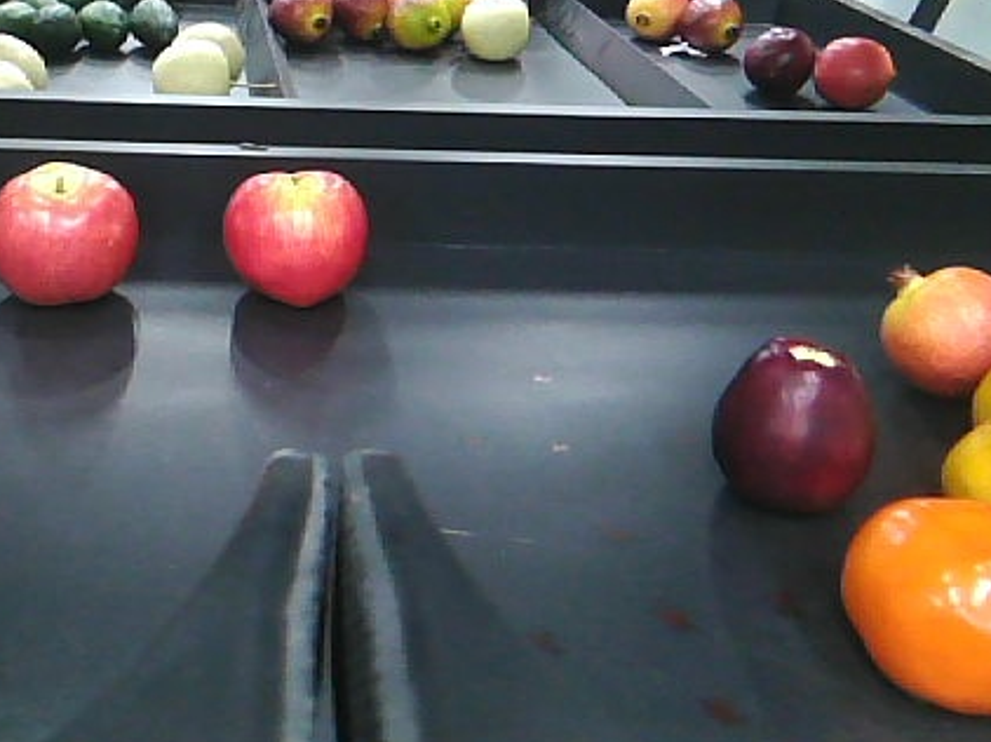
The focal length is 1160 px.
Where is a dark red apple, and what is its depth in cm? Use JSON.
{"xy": [794, 421], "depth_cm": 56.2}
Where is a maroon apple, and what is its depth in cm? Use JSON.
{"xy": [778, 57], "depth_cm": 129.8}
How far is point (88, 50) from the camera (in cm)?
138.5
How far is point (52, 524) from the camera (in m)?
0.561
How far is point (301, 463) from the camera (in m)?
0.112
